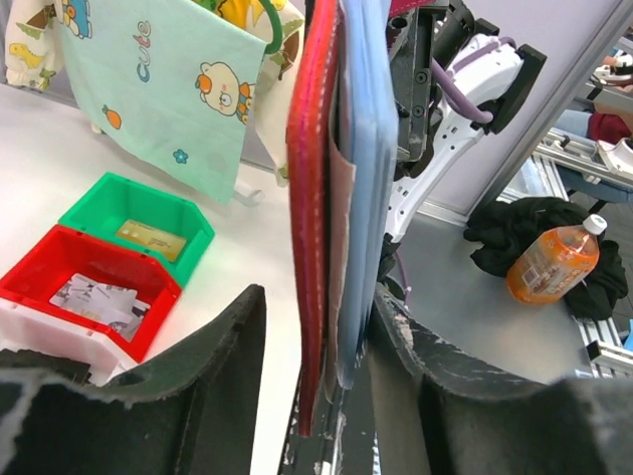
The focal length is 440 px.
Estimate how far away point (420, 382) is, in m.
0.071
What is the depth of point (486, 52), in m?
0.456
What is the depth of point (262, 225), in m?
0.774
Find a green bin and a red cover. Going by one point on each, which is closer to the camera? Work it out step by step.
Green bin: pixel (120, 199), depth ≈ 67.1 cm
Red cover: pixel (318, 65), depth ≈ 8.4 cm
Depths: 8.4 < 67.1
Closer to the camera: red cover
